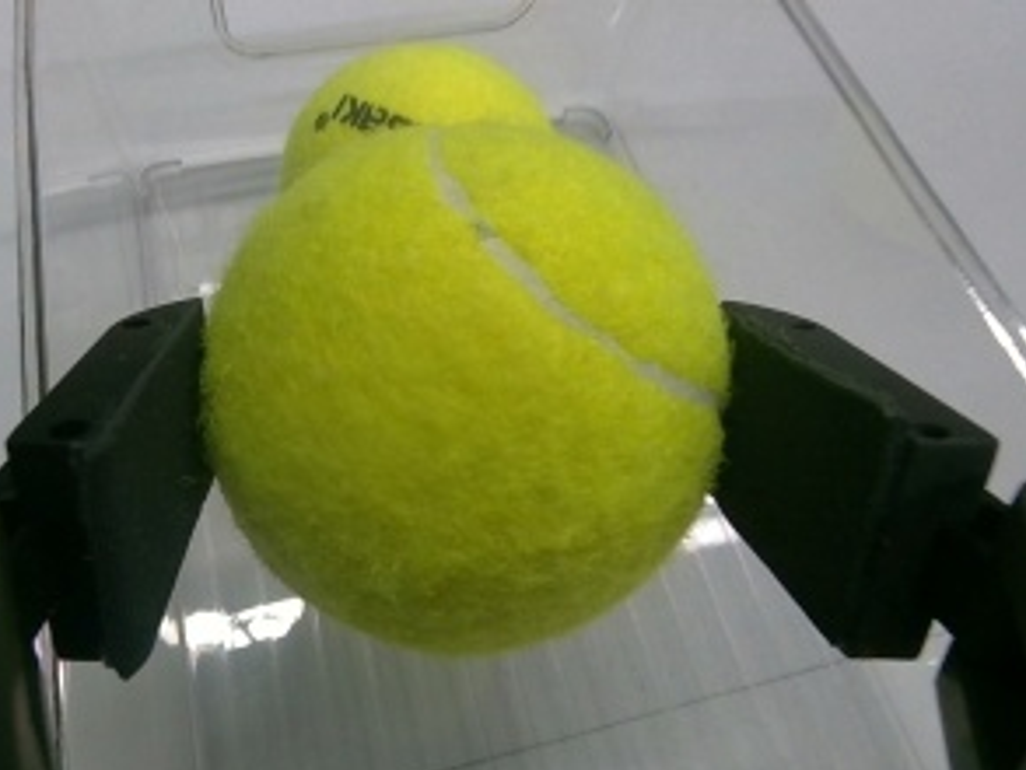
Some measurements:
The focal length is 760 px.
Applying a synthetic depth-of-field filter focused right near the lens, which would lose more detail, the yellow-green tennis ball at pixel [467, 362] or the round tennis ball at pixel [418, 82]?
The round tennis ball.
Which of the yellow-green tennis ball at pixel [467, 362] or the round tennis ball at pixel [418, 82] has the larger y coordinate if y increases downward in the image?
The yellow-green tennis ball.
